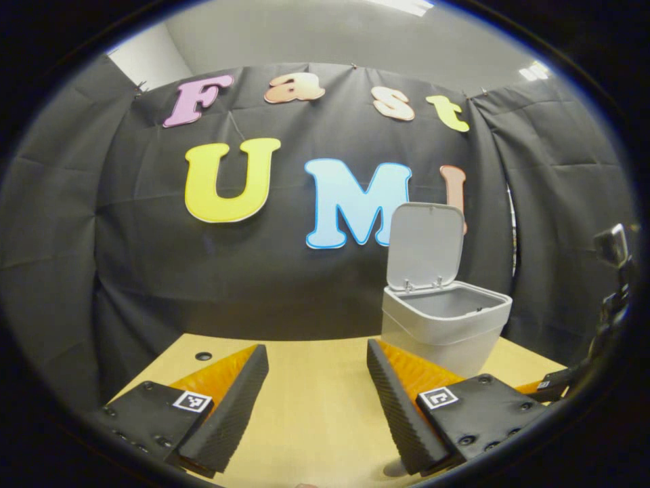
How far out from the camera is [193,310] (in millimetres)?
629

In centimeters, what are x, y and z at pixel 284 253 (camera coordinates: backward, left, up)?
(-71.0, 13.4, -3.4)

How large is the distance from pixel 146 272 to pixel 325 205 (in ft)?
2.32

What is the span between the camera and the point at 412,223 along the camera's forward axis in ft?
1.50

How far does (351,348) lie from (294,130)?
921mm

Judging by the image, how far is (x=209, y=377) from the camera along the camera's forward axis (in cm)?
8.1

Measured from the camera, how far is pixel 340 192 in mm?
722

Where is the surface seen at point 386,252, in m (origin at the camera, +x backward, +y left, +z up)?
(-0.766, -0.226, -0.034)

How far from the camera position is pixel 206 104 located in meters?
0.61

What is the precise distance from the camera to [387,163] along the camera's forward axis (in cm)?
75.7

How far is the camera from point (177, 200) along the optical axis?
0.61m

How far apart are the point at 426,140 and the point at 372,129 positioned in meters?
0.27

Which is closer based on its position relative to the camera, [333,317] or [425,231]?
[425,231]

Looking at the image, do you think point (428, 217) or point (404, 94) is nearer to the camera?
point (428, 217)

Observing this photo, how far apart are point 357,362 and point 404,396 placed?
2.020 ft

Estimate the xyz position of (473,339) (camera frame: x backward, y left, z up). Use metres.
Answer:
(-0.239, -0.228, -0.161)

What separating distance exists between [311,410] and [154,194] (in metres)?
0.89

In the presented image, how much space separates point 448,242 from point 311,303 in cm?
50.5

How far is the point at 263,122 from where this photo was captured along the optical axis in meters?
0.68

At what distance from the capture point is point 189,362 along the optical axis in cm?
45.9

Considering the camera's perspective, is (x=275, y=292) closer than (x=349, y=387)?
No
